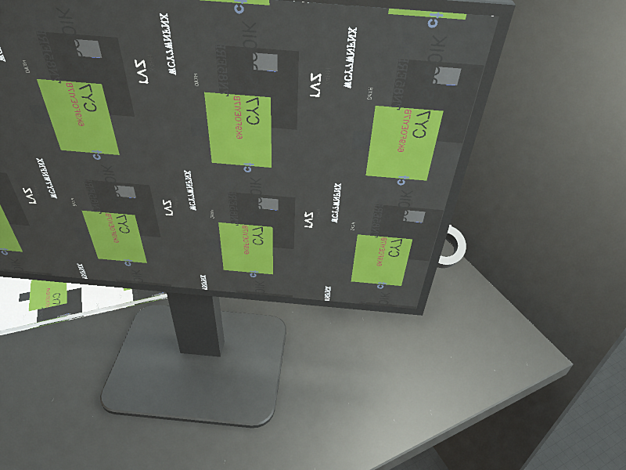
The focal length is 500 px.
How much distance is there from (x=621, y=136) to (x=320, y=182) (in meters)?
0.402

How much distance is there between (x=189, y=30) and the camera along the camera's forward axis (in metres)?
0.372

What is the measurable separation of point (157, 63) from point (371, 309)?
338 mm

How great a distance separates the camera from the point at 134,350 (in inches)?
26.53

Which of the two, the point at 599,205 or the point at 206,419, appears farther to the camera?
the point at 599,205

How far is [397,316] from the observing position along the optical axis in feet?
2.459

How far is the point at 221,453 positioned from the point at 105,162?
0.357 meters

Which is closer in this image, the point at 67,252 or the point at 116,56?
the point at 116,56

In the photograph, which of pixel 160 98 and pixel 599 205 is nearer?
pixel 160 98

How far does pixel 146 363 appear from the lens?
660 millimetres

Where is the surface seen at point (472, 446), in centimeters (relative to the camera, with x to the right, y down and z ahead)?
(35.1, 46.7, 110.1)

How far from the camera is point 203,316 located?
61.6 centimetres

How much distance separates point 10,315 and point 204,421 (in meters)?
0.334

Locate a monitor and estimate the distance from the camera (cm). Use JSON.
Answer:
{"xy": [235, 170], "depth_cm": 45.4}

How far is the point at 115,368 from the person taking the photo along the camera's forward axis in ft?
2.140

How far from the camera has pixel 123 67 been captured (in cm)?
39.6

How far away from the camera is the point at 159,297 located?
2.468 ft

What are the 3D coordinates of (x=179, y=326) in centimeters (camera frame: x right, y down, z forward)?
(-16.9, 11.6, 63.4)
